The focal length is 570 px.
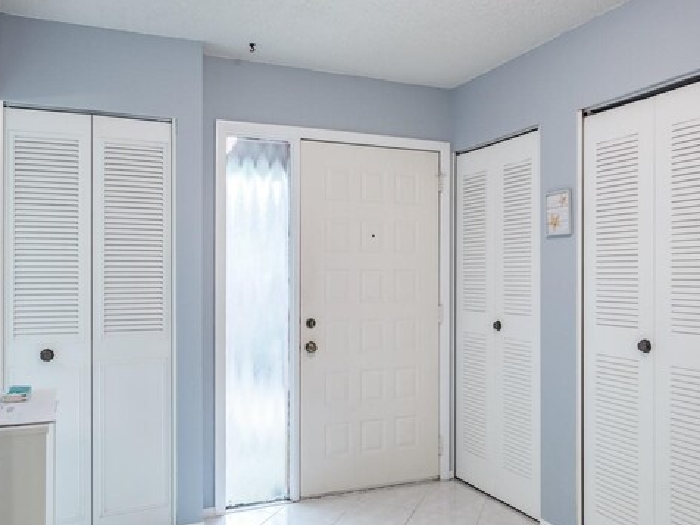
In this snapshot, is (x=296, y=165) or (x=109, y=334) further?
(x=296, y=165)

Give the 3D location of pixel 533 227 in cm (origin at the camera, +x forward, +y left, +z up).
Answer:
(311, -98, 19)

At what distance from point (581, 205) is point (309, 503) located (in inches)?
85.9

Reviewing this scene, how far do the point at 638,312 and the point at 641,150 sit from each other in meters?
0.70

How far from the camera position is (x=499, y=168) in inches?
133

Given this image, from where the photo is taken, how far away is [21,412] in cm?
160

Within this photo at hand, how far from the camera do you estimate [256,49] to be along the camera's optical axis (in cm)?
306

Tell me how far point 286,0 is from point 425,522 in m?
2.67

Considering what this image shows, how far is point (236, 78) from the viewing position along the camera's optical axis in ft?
10.5

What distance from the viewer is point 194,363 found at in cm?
292

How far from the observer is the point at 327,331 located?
3.40m

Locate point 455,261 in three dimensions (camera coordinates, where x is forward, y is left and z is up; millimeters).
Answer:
(3752, -680, 10)

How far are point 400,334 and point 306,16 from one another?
192 centimetres

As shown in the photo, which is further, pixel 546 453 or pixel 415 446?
pixel 415 446

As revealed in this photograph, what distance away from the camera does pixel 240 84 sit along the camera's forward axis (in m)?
3.22

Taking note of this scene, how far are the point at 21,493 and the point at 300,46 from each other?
2.43 metres

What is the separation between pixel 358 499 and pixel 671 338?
191 centimetres

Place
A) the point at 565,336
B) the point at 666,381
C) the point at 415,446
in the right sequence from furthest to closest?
the point at 415,446 → the point at 565,336 → the point at 666,381

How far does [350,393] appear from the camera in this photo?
3465 mm

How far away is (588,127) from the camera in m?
2.79

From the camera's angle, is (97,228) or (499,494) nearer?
(97,228)

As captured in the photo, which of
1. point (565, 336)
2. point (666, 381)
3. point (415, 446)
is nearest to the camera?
point (666, 381)

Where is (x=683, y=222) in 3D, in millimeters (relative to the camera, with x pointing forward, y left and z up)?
(2362, -1342, 160)
